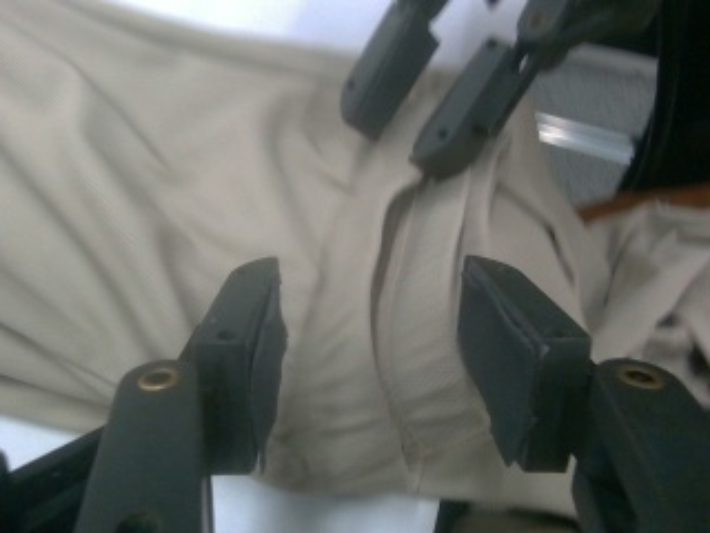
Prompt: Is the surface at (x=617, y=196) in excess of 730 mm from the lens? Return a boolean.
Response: false

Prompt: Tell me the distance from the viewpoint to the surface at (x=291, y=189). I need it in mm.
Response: Around 169 mm.

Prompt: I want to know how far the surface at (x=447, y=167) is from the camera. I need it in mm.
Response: Its depth is about 144 mm.

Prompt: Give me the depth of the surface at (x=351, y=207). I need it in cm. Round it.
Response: 16 cm or so.

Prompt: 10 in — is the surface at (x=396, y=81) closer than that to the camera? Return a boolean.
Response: true

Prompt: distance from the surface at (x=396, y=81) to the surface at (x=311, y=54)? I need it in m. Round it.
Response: About 0.06 m apart.

